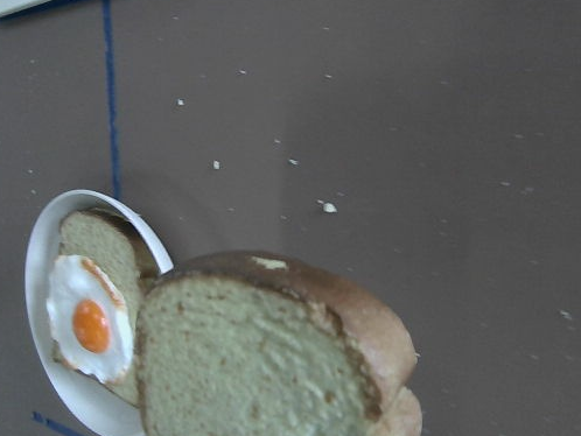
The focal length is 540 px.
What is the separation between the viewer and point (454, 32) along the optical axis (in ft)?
0.884

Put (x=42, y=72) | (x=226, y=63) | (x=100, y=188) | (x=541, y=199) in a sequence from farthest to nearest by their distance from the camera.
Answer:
(x=42, y=72), (x=100, y=188), (x=226, y=63), (x=541, y=199)

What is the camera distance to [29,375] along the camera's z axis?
57.4 cm

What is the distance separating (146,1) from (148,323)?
31.6 cm

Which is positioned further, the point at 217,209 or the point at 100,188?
the point at 100,188

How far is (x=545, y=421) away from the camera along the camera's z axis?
26.6 centimetres

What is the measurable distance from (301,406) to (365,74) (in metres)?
0.215

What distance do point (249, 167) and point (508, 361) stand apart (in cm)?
19.8

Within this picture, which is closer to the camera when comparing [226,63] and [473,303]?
[473,303]

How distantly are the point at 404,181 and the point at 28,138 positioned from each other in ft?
1.277

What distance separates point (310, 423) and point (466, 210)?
0.176 m

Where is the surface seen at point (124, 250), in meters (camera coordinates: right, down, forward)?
(-0.123, 0.024, 0.409)

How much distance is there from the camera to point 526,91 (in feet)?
0.827

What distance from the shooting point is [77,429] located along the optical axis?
530 millimetres

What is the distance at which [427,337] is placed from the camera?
0.983 ft

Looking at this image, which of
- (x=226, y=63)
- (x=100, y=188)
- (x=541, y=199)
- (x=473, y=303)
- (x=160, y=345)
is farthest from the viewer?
(x=100, y=188)

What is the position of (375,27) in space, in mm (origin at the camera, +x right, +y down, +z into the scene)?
(47, -106, 295)

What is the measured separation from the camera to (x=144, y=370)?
0.549 feet

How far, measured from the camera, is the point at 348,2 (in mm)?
304

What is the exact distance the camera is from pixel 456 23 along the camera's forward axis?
268mm

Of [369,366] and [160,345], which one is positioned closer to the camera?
[369,366]

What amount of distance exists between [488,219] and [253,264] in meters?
0.169

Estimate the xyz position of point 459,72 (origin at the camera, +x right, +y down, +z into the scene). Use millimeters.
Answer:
(86, -75, 271)
